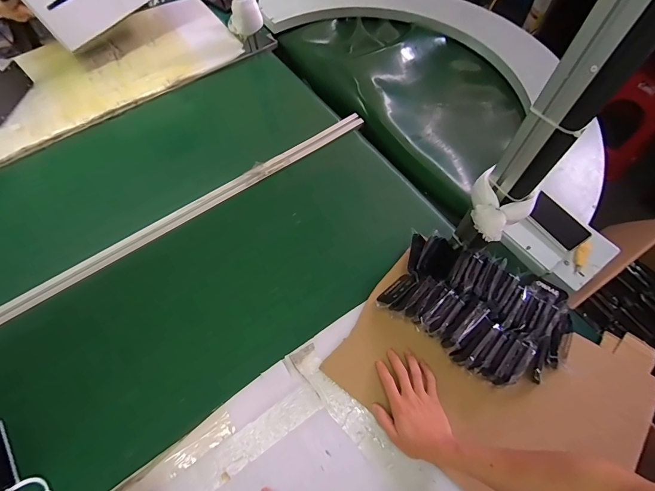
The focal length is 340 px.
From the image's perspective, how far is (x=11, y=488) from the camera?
0.576 metres

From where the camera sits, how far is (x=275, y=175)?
2.867 feet

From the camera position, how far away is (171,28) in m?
1.154

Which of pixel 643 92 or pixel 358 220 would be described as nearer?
pixel 358 220

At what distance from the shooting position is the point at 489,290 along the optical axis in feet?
2.146

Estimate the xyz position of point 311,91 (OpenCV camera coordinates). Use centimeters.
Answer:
(-4.8, -47.3, 104.9)

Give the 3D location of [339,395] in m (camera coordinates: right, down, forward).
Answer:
(0.022, 0.279, 0.636)

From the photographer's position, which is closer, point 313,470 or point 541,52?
point 313,470

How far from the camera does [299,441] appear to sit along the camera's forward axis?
1.980ft

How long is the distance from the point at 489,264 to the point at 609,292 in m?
0.642

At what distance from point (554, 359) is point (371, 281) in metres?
0.353

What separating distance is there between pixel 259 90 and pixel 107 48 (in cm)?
53.9

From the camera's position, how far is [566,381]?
0.605m

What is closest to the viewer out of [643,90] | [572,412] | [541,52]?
[572,412]

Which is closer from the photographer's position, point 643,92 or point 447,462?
point 447,462

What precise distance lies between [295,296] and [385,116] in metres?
0.572

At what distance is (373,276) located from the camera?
743 millimetres

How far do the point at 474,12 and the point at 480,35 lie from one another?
0.092m

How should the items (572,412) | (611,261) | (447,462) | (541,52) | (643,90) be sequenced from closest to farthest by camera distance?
1. (447,462)
2. (572,412)
3. (611,261)
4. (541,52)
5. (643,90)

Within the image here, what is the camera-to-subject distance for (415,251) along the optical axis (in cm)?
68.3

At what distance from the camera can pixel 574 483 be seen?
0.375 meters

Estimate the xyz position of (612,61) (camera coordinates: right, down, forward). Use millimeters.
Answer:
(283, -183, 341)

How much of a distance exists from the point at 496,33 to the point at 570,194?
0.593 meters
